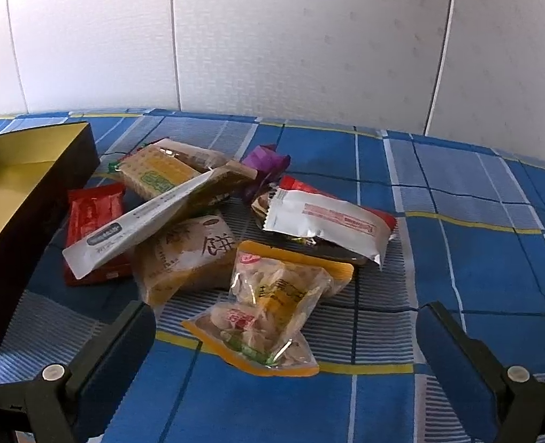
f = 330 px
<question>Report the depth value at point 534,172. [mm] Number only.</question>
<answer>350</answer>
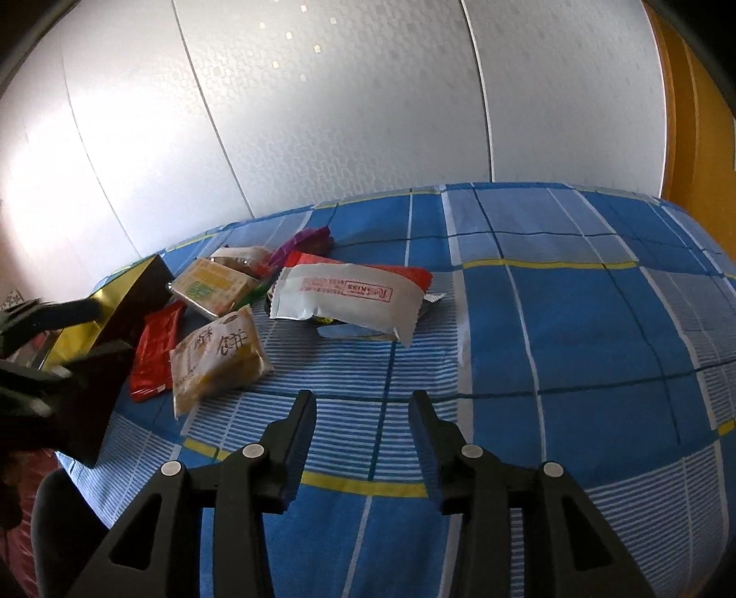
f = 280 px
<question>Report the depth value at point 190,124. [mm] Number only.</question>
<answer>313</answer>
